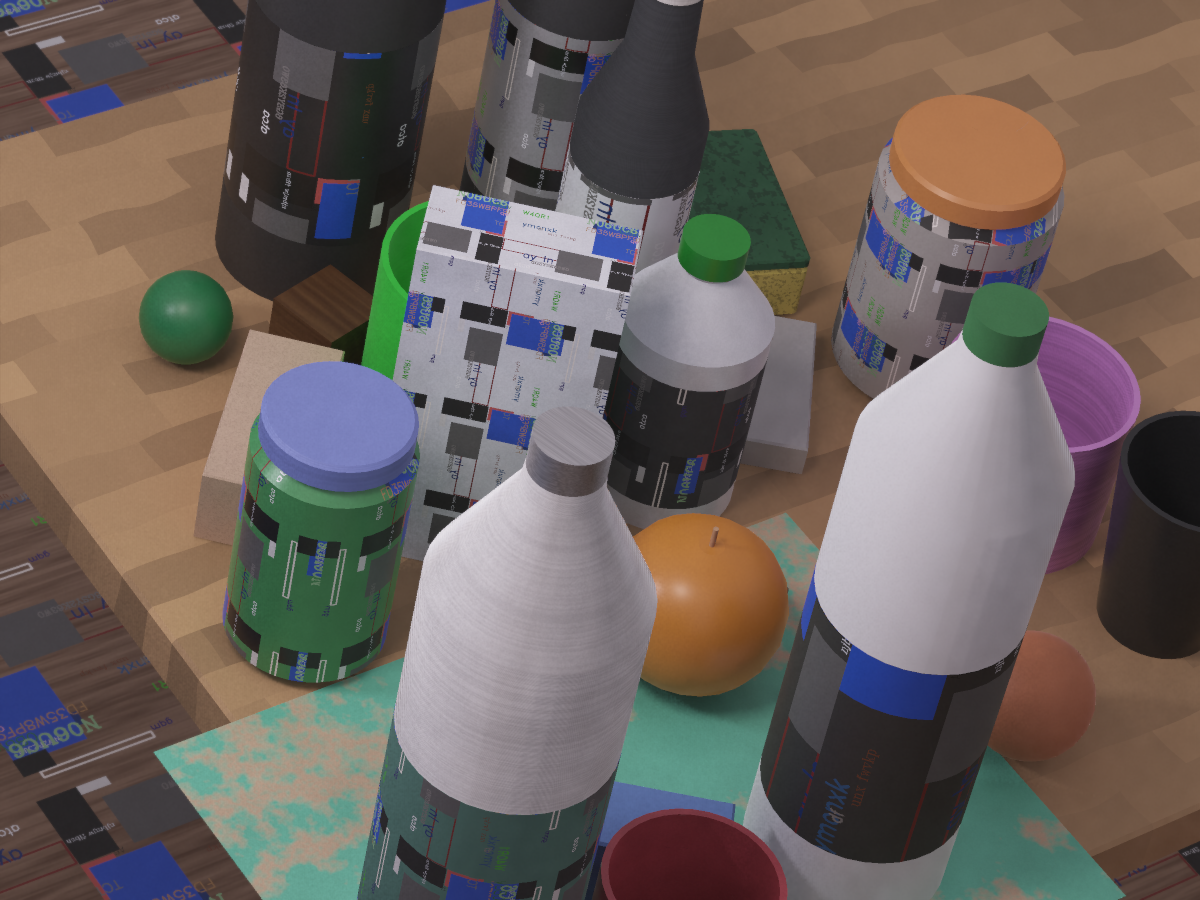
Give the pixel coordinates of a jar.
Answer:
[945, 231]

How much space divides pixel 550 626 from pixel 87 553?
0.410 meters

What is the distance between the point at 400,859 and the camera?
1705 mm

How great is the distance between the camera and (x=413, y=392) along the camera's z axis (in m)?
1.899

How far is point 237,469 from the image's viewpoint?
6.345 feet

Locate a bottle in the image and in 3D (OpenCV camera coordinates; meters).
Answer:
(687, 376), at (0.038, -0.032, 1.940)

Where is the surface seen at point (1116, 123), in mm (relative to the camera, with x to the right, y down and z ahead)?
(263, -167, 2272)

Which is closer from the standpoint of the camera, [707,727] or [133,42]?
[707,727]

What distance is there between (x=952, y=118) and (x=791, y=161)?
0.183 metres

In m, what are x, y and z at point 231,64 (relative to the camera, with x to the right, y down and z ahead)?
(-0.293, -0.306, 3.538)

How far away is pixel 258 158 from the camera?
2.025m

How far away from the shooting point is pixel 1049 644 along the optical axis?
1915mm

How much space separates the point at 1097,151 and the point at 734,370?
384 millimetres

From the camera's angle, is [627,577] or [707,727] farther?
[707,727]

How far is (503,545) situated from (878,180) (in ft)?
1.589

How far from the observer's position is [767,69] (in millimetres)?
2256

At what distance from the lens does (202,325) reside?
2.005 m

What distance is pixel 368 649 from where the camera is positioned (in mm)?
1901
